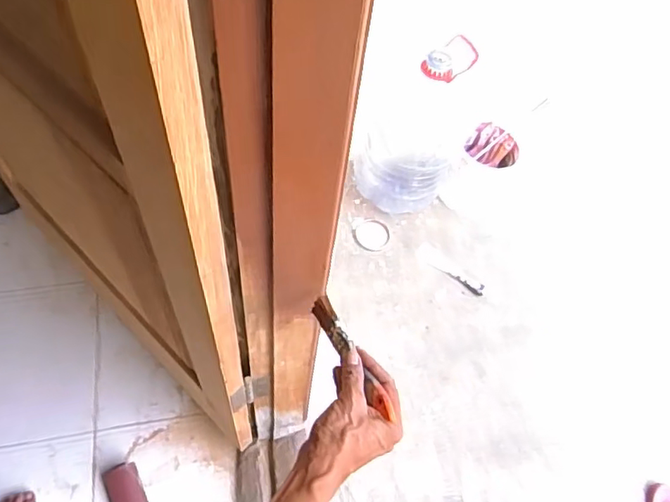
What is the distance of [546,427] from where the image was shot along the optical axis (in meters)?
1.226

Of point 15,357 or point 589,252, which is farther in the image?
point 589,252

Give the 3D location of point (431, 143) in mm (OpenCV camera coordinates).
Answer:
(257, -287, 1467)

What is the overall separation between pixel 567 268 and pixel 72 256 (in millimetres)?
1268

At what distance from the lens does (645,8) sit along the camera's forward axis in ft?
7.231

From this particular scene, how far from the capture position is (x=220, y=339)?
2.279ft

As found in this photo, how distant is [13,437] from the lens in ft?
3.957

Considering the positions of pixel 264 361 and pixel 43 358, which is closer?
pixel 264 361

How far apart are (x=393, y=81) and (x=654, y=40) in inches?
51.74

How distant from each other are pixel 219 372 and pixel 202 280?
0.880ft

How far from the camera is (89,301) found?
4.534ft

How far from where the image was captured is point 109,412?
4.108 feet

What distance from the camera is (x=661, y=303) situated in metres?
1.496

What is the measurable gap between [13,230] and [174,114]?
50.36 inches

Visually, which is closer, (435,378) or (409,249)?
(435,378)

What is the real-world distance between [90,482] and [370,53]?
3.896 ft

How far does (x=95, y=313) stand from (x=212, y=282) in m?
0.922

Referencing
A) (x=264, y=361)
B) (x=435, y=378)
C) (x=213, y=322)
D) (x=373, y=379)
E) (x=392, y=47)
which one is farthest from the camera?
(x=392, y=47)

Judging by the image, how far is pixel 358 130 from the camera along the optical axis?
4.700 feet

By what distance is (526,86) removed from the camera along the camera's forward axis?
143.8 centimetres

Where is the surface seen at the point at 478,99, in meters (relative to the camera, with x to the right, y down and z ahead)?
(0.379, -0.401, 1.458)

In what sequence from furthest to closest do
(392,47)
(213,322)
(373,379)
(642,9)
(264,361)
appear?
(642,9)
(392,47)
(264,361)
(213,322)
(373,379)

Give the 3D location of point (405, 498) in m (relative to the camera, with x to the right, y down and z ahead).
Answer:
(0.143, 0.503, 1.117)
